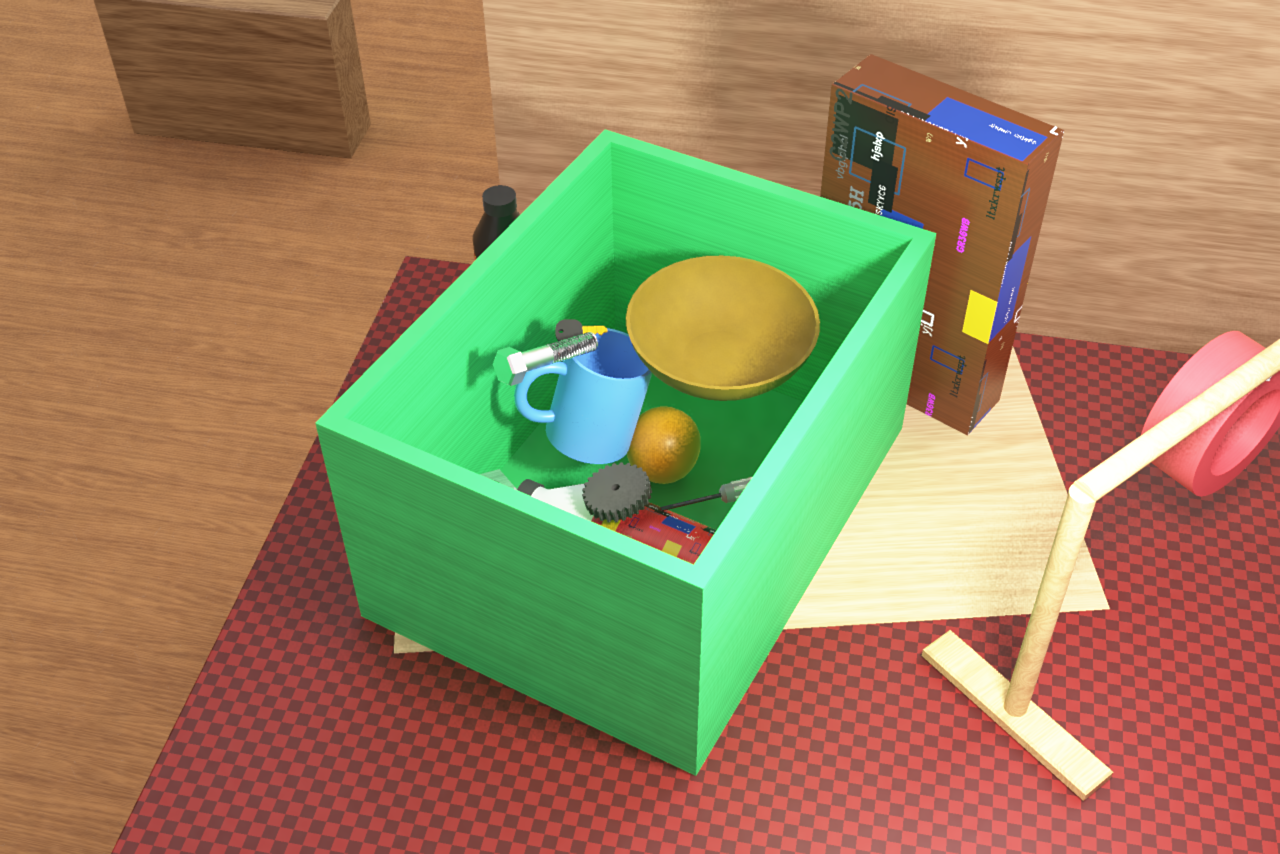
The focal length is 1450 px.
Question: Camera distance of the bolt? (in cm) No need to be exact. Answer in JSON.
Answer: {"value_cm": 111}

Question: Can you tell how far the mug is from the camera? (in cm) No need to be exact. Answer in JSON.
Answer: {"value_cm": 115}

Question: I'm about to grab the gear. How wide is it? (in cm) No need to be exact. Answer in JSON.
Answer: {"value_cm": 5}

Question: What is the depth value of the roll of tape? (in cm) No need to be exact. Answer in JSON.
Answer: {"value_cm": 102}

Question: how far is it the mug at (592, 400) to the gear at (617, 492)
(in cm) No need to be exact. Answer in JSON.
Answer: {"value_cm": 8}

